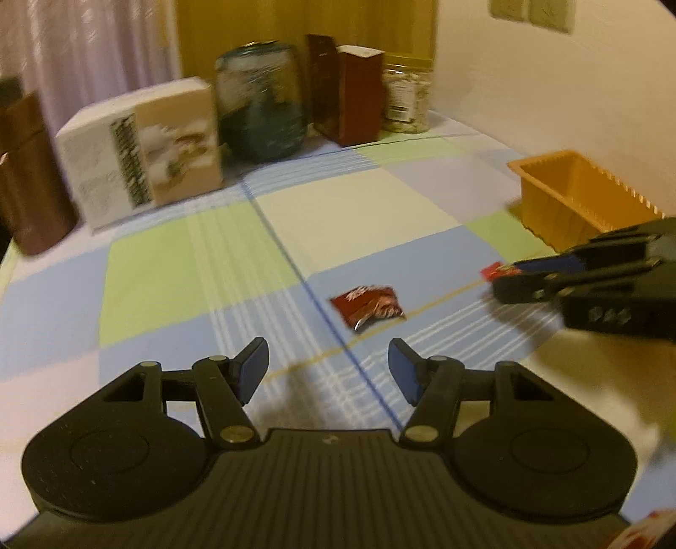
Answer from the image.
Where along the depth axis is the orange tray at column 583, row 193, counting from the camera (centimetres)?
33.4 cm
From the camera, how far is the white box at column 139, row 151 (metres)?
0.283 m
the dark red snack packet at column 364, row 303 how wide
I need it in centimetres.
2.6 cm
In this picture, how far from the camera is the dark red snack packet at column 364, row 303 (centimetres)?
21.7 cm
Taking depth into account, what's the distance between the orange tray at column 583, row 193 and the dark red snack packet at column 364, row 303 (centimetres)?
38.1 cm
